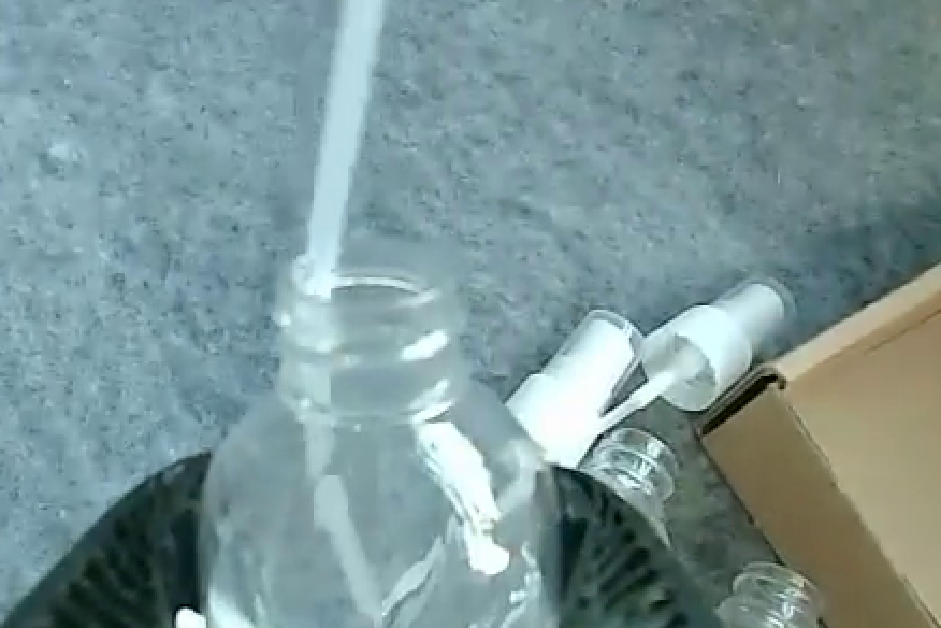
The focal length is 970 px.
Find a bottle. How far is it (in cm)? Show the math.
Location: (379, 562)
Endpoints: (203, 531), (555, 531)
Size in pixels = 555 - 203 = 352 px
Real size ~ 4.1 cm
Distance from the camera = focal length * real size / size in pixels = 970 * 4.1 / 352 = 11.3 cm
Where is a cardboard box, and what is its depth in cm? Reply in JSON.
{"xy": [894, 454], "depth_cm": 25.5}
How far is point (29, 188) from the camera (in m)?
0.25
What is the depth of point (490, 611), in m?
0.11
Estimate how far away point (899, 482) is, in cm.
25.2
